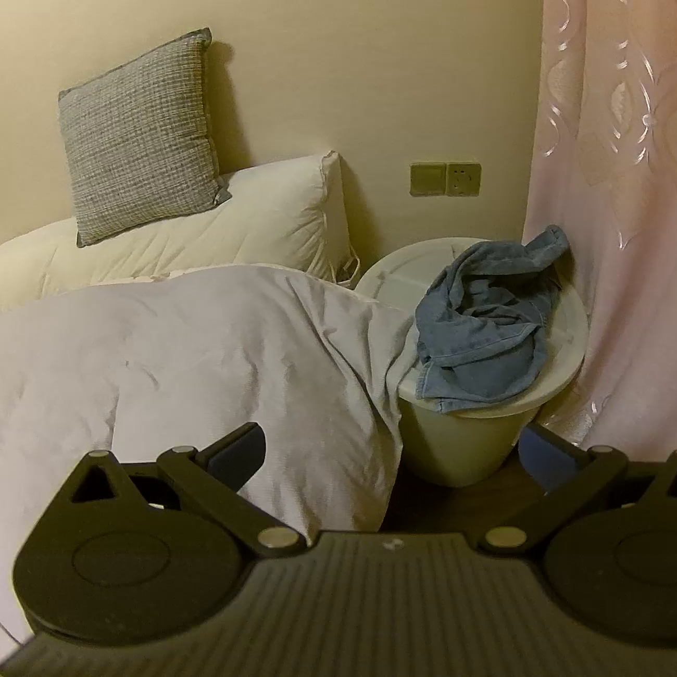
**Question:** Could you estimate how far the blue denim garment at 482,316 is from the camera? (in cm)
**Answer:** about 64.9 centimeters

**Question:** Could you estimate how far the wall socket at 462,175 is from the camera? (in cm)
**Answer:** about 88.4 centimeters

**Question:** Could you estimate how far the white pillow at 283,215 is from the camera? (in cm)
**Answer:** about 72.1 centimeters

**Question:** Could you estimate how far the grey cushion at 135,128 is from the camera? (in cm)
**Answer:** about 55.8 centimeters

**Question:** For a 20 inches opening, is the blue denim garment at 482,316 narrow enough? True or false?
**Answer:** true

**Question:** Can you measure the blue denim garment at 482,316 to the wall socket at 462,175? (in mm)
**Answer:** about 432 millimeters

